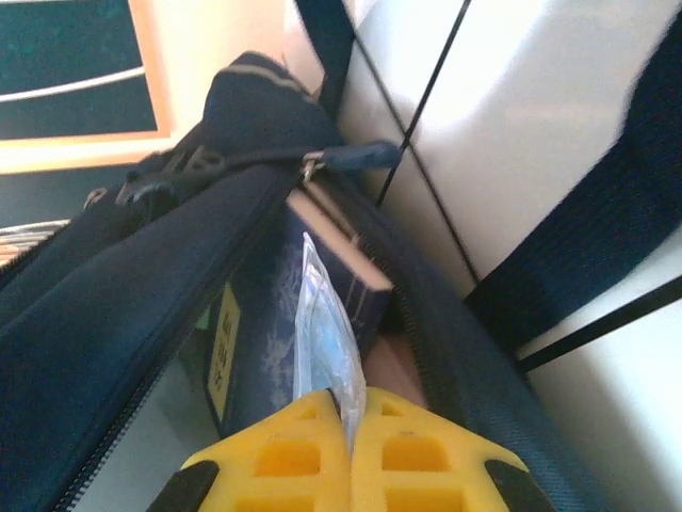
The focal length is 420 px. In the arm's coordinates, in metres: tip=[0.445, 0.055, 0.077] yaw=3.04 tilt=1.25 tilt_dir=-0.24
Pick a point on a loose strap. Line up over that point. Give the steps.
Loose strap: pixel (597, 245)
Where the gripper would land: (472, 385)
Error right in the image ≈ 0.003 m
Error up in the image ≈ 0.032 m
Image right, in the arm's axes = (cos(yaw), sin(yaw)) = (cos(3.04), sin(3.04)) = (-0.995, 0.101)
Image up, in the arm's axes = (-sin(yaw), cos(yaw)) = (-0.101, -0.995)
Move = error right × image right + error up × image up = 0.003 × (-0.995, 0.101) + 0.032 × (-0.101, -0.995) = (-0.006, -0.032) m
New position = tip + move = (0.445, 0.055) + (-0.006, -0.032) = (0.439, 0.023) m
Length of the move = √((-0.006)² + (-0.032)²) = 0.033 m
Lined up to begin with (within 0.02 m)? 0.033 ≥ 0.02, so no
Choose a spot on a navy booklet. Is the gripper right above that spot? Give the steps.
Navy booklet: pixel (261, 320)
Where the gripper would land: (472, 385)
Error right in the image ≈ -0.108 m
Error up in the image ≈ -0.027 m, after correcting for the viewing angle (in raw pixels, the point is above the landing spot)
Image right, in the arm's axes = (cos(yaw), sin(yaw)) = (cos(3.04), sin(3.04)) = (-0.995, 0.101)
Image up, in the arm's axes = (-sin(yaw), cos(yaw)) = (-0.101, -0.995)
Move = error right × image right + error up × image up = -0.108 × (-0.995, 0.101) + (-0.027) × (-0.101, -0.995) = (0.110, 0.016) m
New position = tip + move = (0.445, 0.055) + (0.110, 0.016) = (0.555, 0.071) m
Length of the move = √(0.110² + 0.016²) = 0.111 m
Lined up (within 0.02 m)? 0.111 ≥ 0.02, so no
